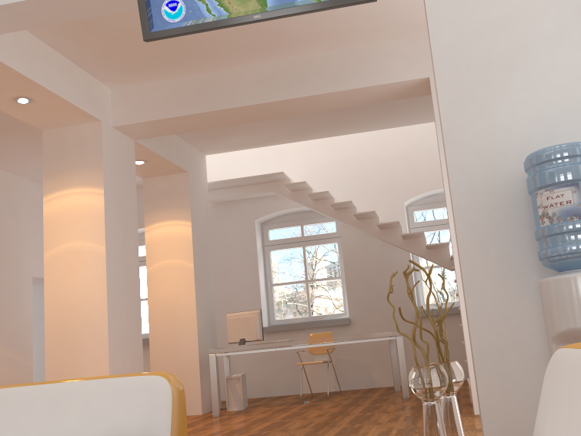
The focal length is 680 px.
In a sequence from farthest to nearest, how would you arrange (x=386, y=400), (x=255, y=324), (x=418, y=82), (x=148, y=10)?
(x=255, y=324), (x=386, y=400), (x=418, y=82), (x=148, y=10)

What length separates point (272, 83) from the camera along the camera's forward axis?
6.54 metres

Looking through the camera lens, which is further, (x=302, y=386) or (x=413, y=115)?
(x=302, y=386)

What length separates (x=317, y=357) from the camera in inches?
373

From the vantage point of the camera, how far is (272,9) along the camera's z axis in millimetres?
3879

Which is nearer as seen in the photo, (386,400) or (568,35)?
(568,35)

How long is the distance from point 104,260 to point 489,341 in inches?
161

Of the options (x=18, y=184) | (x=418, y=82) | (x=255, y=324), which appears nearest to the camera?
(x=418, y=82)

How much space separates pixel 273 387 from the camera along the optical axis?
1006 cm

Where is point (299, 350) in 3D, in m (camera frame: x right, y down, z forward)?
(0.13, 1.81, 9.40)

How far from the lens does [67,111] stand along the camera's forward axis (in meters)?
6.34

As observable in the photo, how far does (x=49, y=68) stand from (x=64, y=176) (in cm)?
119

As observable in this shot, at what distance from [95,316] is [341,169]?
5.00m

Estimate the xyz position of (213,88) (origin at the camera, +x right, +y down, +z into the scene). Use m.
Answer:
(-0.75, -1.26, 6.67)

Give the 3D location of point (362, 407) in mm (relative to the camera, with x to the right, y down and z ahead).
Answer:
(765, 1990, 7223)

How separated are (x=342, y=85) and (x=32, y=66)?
2.68m

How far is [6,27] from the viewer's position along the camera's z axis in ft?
15.4

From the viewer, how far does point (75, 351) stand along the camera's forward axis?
635cm

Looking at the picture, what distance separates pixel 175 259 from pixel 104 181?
7.50ft

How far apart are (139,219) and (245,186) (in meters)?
2.09

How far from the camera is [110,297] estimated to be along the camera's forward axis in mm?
6428

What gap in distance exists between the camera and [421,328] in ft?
11.6

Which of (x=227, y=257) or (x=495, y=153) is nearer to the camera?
(x=495, y=153)
